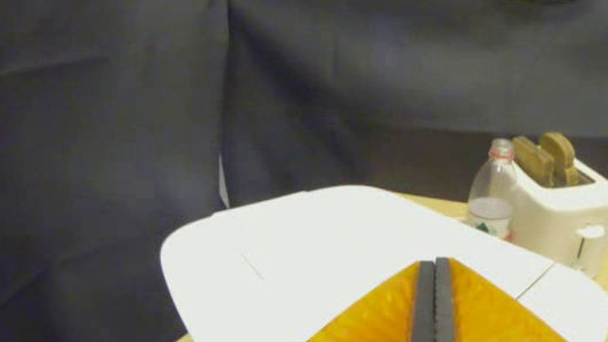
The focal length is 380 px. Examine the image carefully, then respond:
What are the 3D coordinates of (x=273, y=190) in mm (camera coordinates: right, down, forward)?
(-78, 55, 930)

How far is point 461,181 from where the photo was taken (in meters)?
0.671

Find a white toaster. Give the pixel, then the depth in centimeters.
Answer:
(560, 207), 36.6 centimeters

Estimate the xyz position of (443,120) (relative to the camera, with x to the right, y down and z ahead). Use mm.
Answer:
(253, -102, 633)

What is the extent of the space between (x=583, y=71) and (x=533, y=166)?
0.228 metres

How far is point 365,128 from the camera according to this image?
729 millimetres

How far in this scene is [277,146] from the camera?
87.4 centimetres

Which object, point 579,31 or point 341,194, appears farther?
point 579,31

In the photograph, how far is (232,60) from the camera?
2.852 feet

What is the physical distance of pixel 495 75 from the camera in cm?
55.3

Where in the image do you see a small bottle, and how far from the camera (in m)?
[488,201], 0.459 m

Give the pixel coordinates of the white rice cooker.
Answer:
(317, 247)

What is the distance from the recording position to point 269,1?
30.01 inches

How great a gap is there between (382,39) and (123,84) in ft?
1.757

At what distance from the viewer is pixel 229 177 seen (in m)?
0.996

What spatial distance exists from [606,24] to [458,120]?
0.338 meters

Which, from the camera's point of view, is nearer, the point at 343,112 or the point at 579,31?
the point at 579,31

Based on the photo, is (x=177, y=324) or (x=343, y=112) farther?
(x=177, y=324)

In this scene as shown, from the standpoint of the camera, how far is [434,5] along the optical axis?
22.29 inches

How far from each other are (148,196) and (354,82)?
0.536m
